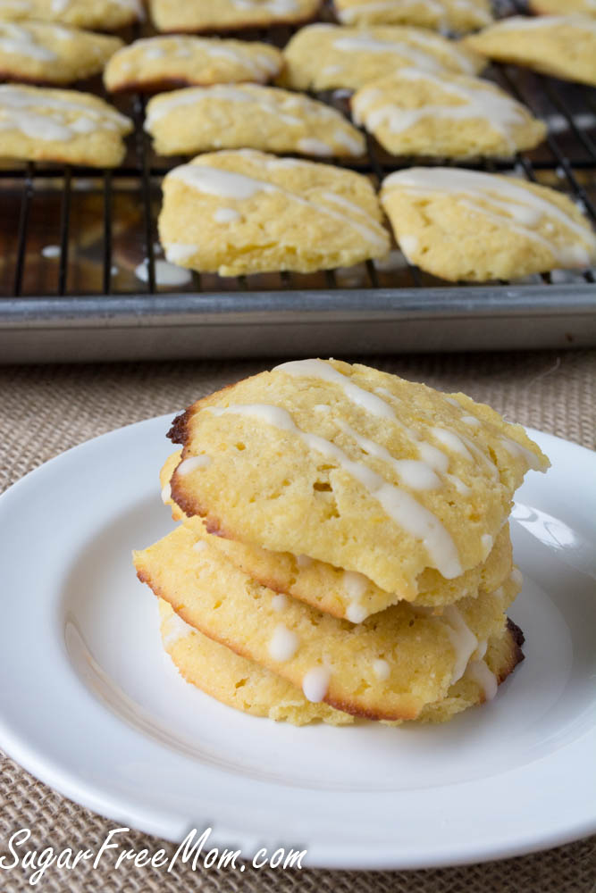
Input: Would a 99 mm slot accommodate the stack of cookies seen at (341, 546) widthwise? Yes or no?
Output: yes
Input: Tell me how long the golden yellow cookie seen at (352, 470) is, end to end.
Output: approximately 69 mm
Input: How far is the golden yellow cookie seen at (352, 470) from where the picture was taken?
Output: approximately 290 mm
